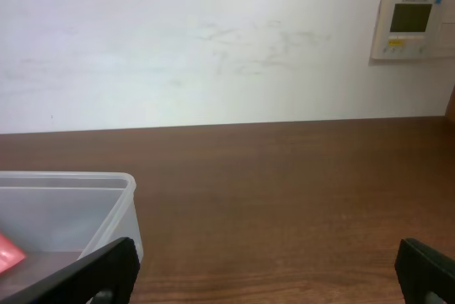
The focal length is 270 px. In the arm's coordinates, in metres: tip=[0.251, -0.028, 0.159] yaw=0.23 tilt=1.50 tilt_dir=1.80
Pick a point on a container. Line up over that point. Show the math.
Container: pixel (66, 210)
Where the gripper would land: below the picture
Offset right in the picture ≈ -0.204 m
Offset up in the picture ≈ 0.148 m
Picture right, in the arm's axes = (cos(yaw), sin(yaw)) = (cos(0.23), sin(0.23)) = (0.974, 0.228)
Picture up, in the arm's axes = (-sin(yaw), cos(yaw)) = (-0.228, 0.974)
Move = offset right × picture right + offset up × picture up = -0.204 × (0.974, 0.228) + 0.148 × (-0.228, 0.974) = (-0.232, 0.098) m
New position = tip + move = (0.251, -0.028) + (-0.232, 0.098) = (0.019, 0.070) m
Distance to move = √((-0.232)² + 0.098²) = 0.252 m
Lined up before moving (within 0.02 m)? 0.252 ≥ 0.02, so no
